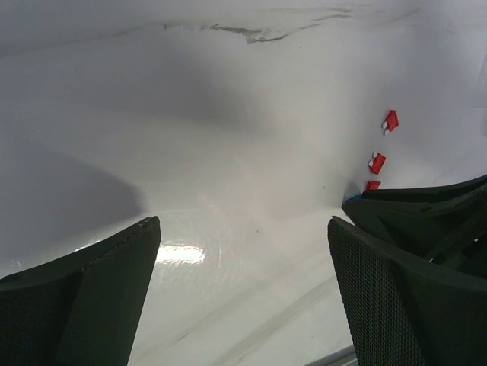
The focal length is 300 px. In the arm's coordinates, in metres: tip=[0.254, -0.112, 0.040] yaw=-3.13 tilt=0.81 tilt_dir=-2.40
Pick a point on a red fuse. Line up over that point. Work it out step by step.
Red fuse: at (376, 164)
Going straight down, the gripper lands at: (196, 198)
Gap right in the picture ≈ 0.195 m
Gap up in the picture ≈ -0.016 m, ignoring height (the point only appears above the landing spot because of the viewpoint)
Picture right, in the arm's axes = (cos(yaw), sin(yaw)) = (cos(-3.13), sin(-3.13)) = (-1.000, -0.012)
Picture up, in the arm's axes = (-sin(yaw), cos(yaw)) = (0.012, -1.000)
Move = gap right × picture right + gap up × picture up = 0.195 × (-1.000, -0.012) + (-0.016) × (0.012, -1.000) = (-0.195, 0.014) m
New position = tip + move = (0.254, -0.112) + (-0.195, 0.014) = (0.059, -0.098) m
Distance to move = √((-0.195)² + 0.014²) = 0.196 m
Already lined up (within 0.02 m)? 0.196 ≥ 0.02, so no
